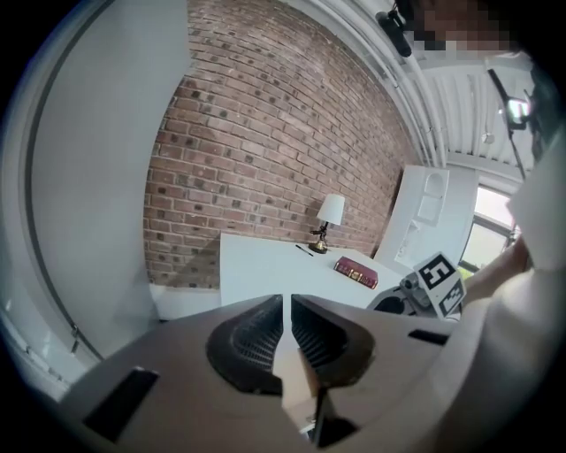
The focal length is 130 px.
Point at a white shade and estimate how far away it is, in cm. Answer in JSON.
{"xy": [331, 211], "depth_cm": 76.4}
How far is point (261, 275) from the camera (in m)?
0.435
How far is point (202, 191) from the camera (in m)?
0.564
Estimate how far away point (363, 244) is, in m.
1.345
